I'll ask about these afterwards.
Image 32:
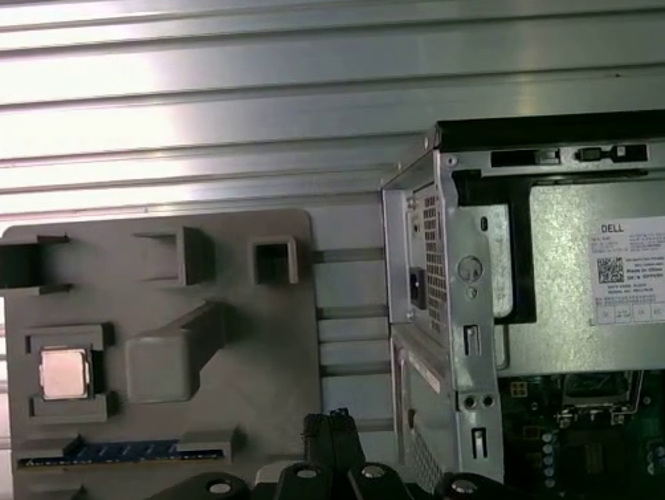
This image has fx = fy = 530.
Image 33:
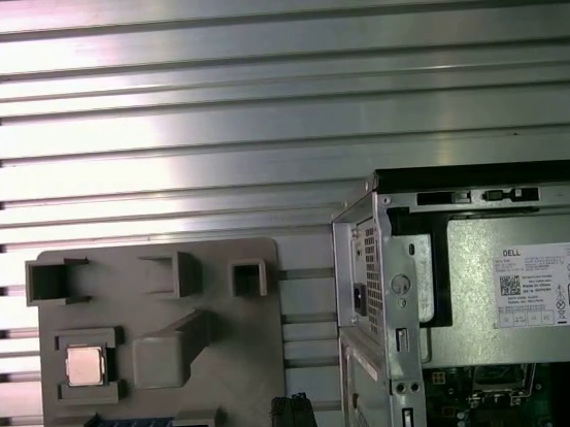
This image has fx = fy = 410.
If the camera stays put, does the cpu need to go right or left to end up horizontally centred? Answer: right
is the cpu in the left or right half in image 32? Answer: left
